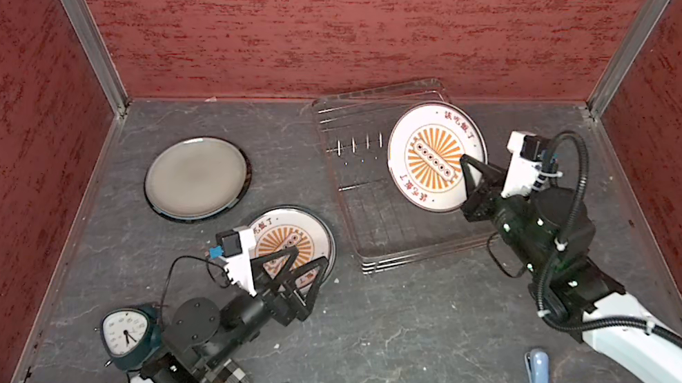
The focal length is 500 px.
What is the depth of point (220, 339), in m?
0.617
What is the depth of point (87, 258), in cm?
97.2
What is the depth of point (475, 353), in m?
0.861
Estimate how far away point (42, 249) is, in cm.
95.9
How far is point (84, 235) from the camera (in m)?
1.025
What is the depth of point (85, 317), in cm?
89.2
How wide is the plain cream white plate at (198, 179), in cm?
22.1
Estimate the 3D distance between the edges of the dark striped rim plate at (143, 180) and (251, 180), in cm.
22.3
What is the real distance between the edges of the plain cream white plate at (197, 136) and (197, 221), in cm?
20.5
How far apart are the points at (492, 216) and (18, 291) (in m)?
0.821
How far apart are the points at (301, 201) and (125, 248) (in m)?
0.360
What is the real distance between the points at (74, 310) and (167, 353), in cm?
34.7
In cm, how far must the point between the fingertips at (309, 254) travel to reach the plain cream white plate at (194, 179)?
41.2
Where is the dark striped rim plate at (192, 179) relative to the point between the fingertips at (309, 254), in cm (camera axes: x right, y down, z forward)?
-26.3, -9.4, 30.3
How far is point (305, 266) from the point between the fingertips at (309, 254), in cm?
6.5
